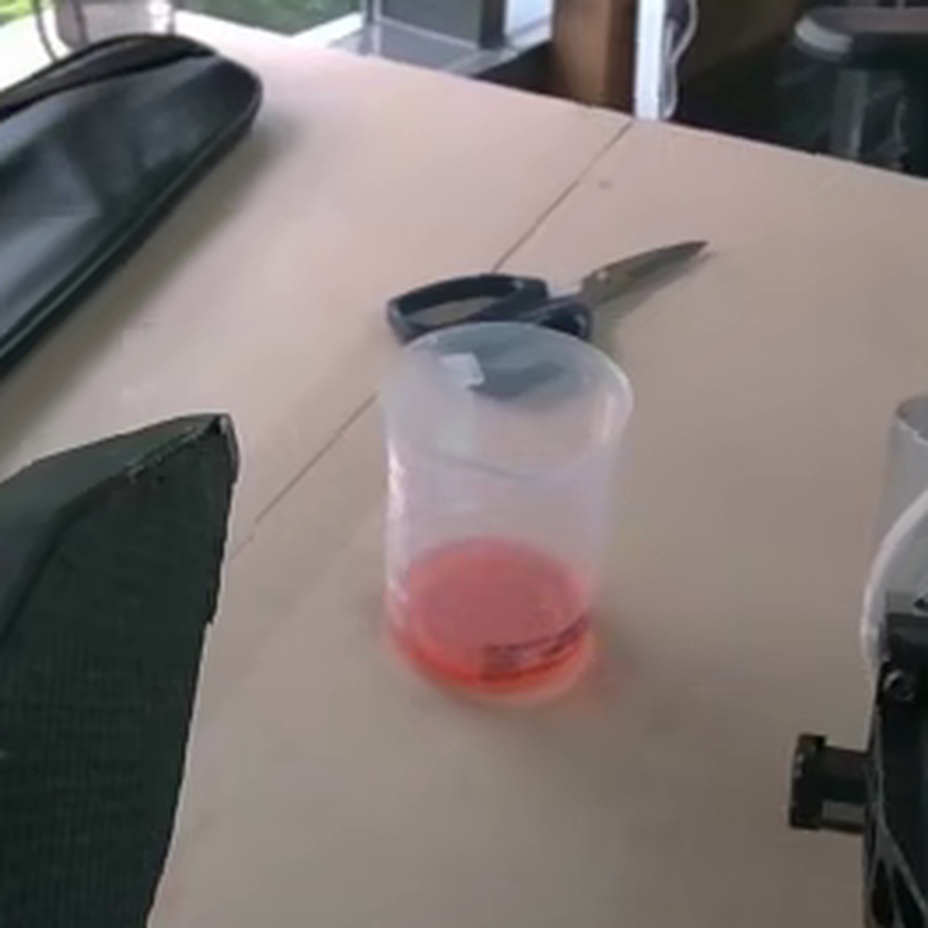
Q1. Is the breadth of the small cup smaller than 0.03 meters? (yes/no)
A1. no

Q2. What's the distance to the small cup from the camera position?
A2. approx. 0.394 meters

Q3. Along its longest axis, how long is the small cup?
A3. approx. 0.110 meters

